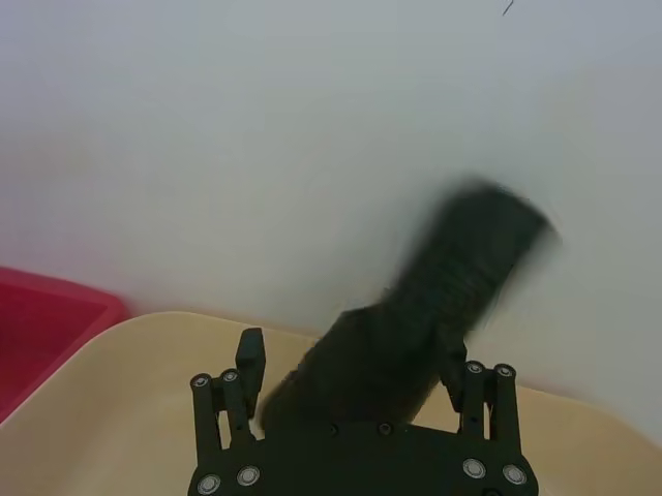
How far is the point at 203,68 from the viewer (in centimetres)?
20.4

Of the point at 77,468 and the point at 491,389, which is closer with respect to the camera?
the point at 491,389

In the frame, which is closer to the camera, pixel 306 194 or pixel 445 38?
pixel 445 38

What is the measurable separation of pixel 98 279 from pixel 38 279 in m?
0.042

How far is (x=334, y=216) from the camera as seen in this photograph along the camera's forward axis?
234mm

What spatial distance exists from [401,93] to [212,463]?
171 millimetres

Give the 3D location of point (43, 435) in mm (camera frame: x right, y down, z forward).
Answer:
(-155, 101, 216)

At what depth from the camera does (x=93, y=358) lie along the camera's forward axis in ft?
0.802

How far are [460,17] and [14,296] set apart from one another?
1.106ft

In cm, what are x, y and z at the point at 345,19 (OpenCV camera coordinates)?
(0.6, -10.3, 18.2)

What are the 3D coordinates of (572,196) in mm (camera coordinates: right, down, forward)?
(122, -26, 205)

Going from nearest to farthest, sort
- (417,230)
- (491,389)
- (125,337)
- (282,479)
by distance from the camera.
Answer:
(282,479), (491,389), (417,230), (125,337)

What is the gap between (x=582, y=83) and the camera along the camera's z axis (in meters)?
0.179

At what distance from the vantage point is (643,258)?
0.215 meters

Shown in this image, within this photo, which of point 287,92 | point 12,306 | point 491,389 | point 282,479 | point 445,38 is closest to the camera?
point 282,479

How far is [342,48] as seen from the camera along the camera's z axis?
0.618 ft

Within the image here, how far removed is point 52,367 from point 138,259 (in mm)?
83

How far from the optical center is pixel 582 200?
8.07 inches

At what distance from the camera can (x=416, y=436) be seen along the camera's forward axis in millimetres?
104

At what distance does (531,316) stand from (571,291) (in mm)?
27

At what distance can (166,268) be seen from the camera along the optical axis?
0.280 meters

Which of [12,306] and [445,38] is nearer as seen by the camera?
[445,38]

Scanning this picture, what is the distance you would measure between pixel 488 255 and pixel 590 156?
0.077 metres
